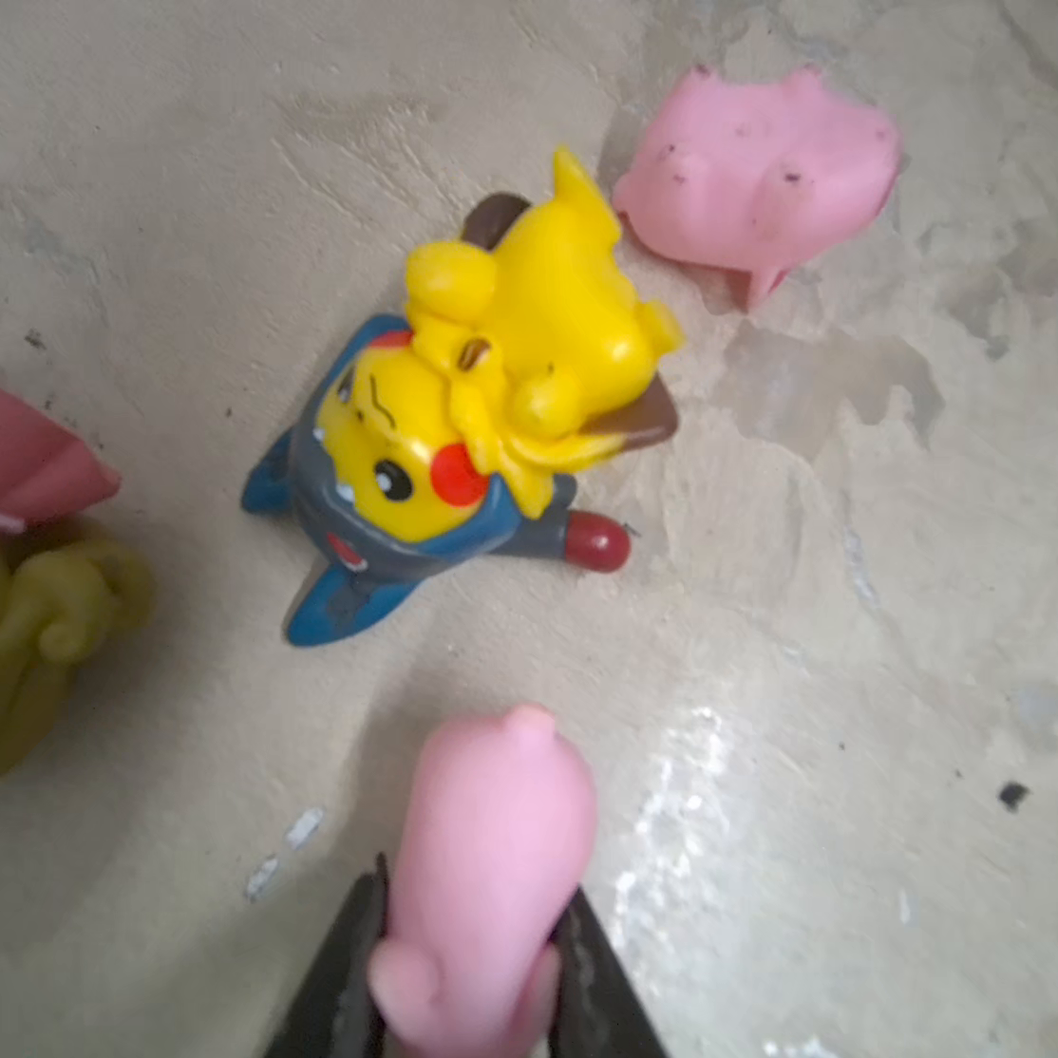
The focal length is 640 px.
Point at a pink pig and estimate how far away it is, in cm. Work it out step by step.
Position in the image: (759, 176)
Edges: (657, 113), (854, 235)
Size in the image = sqrt((854 - 657)**2 + (235 - 113)**2) = 232 px
Physical size ~ 4.2 cm
Depth = focal length * physical size / size in the image = 640 * 4.2 / 232 = 11.6 cm
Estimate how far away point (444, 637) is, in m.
0.115
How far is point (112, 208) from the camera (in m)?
0.132
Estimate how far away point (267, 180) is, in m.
0.137
